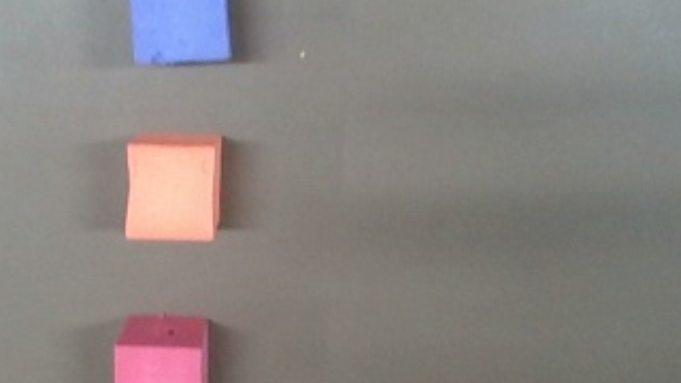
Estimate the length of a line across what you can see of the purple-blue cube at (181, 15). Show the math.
Physical size ≈ 6.2 cm
Edges: (133, 19), (228, 13)
Size in the image = √((228 − 133)² + (19 − 13)²) = 95 px
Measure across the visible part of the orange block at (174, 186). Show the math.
Physical size ≈ 5.8 cm
Edges: (131, 186), (221, 188)
Size in the image = √((221 − 131)² + (188 − 186)²) = 90 px
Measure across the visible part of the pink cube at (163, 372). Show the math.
Physical size ≈ 6.3 cm
Edges: (115, 372), (207, 372)
Size in the image = 207 − 115 = 92 px
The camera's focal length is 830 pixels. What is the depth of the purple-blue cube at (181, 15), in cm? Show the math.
Distance from the camera = focal length × physical size ÷ size in the image = 830 × 6.2 ÷ 95 = 54.2 cm
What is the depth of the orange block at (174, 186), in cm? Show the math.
Distance from the camera = focal length × physical size ÷ size in the image = 830 × 5.8 ÷ 90 = 53.5 cm
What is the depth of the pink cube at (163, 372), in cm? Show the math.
Distance from the camera = focal length × physical size ÷ size in the image = 830 × 6.3 ÷ 92 = 56.8 cm
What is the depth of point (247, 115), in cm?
59.7
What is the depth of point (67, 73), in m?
0.599
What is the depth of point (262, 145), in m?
0.599
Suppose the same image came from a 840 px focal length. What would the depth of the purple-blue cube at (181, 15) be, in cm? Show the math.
Distance from the camera = focal length × physical size ÷ size in the image = 840 × 6.2 ÷ 95 = 54.8 cm
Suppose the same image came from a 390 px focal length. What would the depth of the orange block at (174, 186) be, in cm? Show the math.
Distance from the camera = focal length × physical size ÷ size in the image = 390 × 5.8 ÷ 90 = 25.1 cm
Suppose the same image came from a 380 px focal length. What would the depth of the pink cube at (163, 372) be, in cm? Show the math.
Distance from the camera = focal length × physical size ÷ size in the image = 380 × 6.3 ÷ 92 = 26.0 cm
